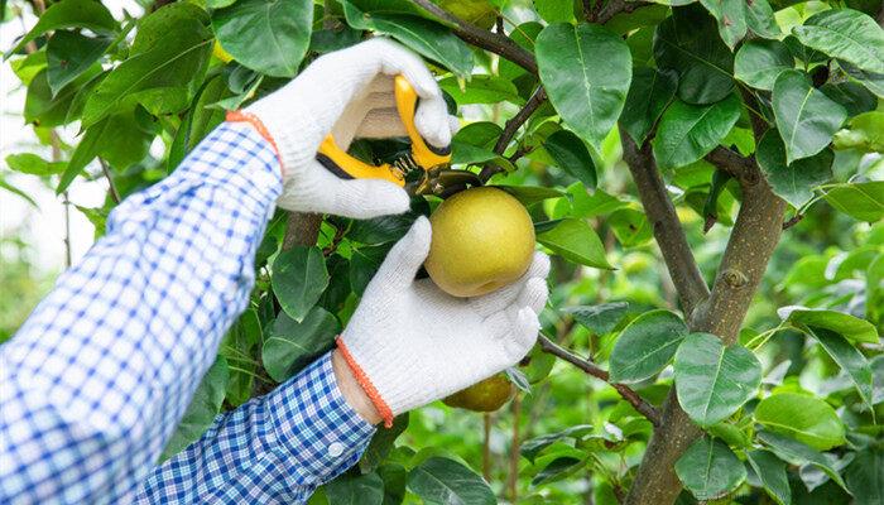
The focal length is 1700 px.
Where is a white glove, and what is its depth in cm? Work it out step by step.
Position in the image: (435, 331)
Edge pixels: (344, 356), (546, 298)
Apparent size = sqrt((546 - 344)^2 + (356 - 298)^2) = 210 px
True size ≈ 17.7 cm
Depth = focal length * true size / apparent size = 1700 * 17.7 / 210 = 143.3 cm
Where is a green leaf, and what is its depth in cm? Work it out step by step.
Position in the image: (585, 76)
Edge pixels: (567, 24), (604, 138)
Apparent size = sqrt((604 - 567)^2 + (138 - 24)^2) = 120 px
True size ≈ 9.2 cm
Depth = focal length * true size / apparent size = 1700 * 9.2 / 120 = 130.3 cm
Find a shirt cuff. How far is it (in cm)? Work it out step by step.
Position in the image: (317, 423)
Edge pixels: (299, 373), (336, 475)
Apparent size = sqrt((336 - 299)^2 + (475 - 373)^2) = 109 px
True size ≈ 9.1 cm
Depth = focal length * true size / apparent size = 1700 * 9.1 / 109 = 141.9 cm
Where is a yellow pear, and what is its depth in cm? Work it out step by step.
Position in the image: (479, 241)
Edge pixels: (440, 287), (517, 200)
Apparent size = sqrt((517 - 440)^2 + (287 - 200)^2) = 116 px
True size ≈ 9.5 cm
Depth = focal length * true size / apparent size = 1700 * 9.5 / 116 = 139.2 cm
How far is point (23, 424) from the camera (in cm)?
115.3
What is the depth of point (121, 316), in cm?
118.4
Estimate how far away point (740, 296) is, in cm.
154.1
